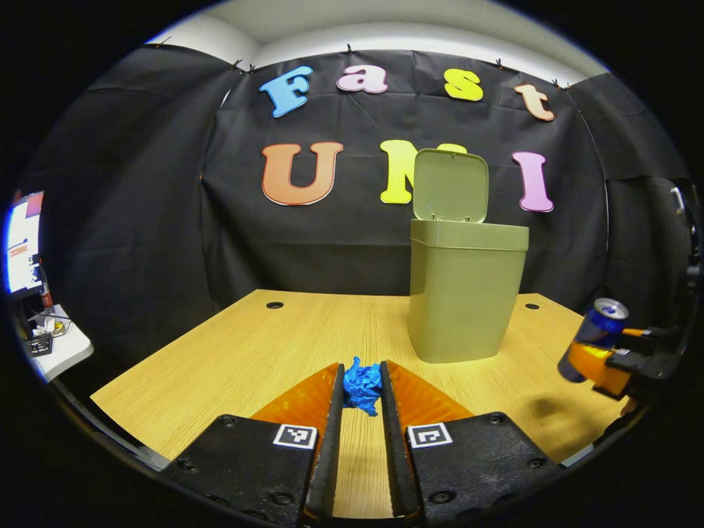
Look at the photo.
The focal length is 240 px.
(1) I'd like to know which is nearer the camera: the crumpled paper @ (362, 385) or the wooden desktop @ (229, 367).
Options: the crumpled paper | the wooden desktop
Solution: the crumpled paper
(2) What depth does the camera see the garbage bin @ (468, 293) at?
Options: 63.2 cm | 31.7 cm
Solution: 31.7 cm
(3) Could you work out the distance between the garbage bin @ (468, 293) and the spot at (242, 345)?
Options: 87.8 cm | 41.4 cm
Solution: 41.4 cm
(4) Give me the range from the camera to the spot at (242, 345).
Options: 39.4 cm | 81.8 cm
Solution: 39.4 cm
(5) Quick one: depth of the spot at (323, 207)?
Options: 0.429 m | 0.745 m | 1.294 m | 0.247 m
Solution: 0.745 m
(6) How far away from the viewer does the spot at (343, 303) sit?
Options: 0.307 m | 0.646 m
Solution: 0.646 m
